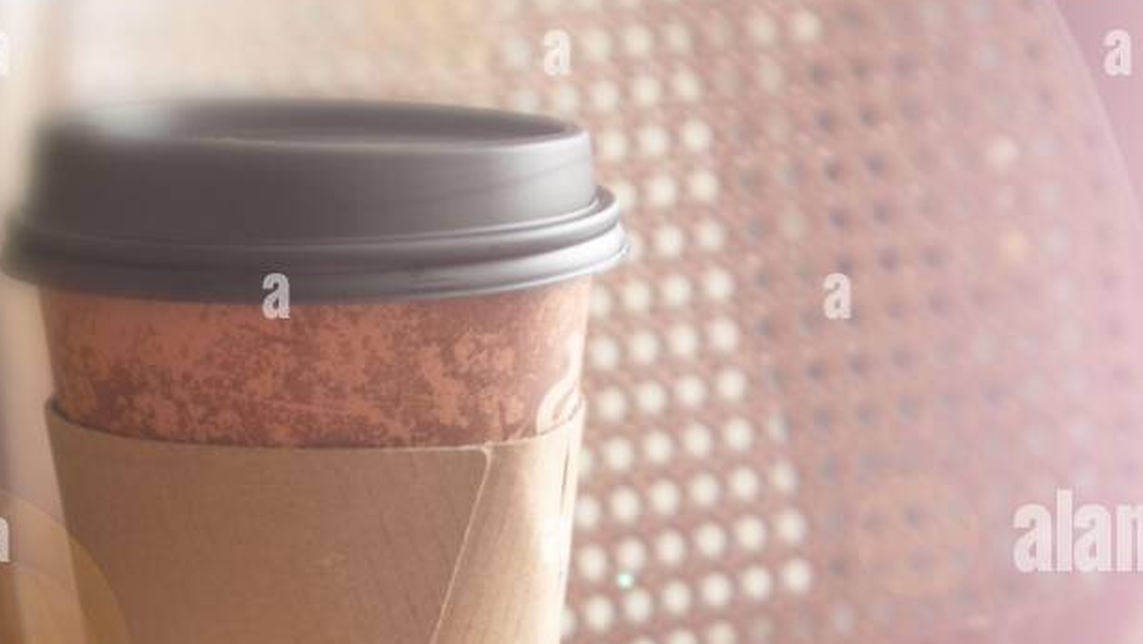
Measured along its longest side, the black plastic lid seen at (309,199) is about 9 cm.
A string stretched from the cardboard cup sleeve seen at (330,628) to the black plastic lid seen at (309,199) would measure 7 cm.
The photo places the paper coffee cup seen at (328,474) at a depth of 57 cm.
